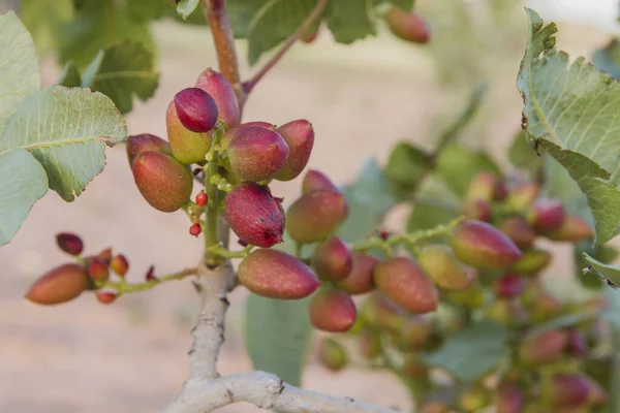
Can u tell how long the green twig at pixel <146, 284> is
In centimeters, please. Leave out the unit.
3.0
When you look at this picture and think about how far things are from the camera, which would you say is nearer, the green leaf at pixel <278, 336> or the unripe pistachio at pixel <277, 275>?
unripe pistachio
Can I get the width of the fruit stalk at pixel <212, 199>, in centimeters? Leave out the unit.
0.3
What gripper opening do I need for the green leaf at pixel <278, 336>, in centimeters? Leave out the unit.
2.6
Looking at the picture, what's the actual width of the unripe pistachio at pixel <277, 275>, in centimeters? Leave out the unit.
1.3
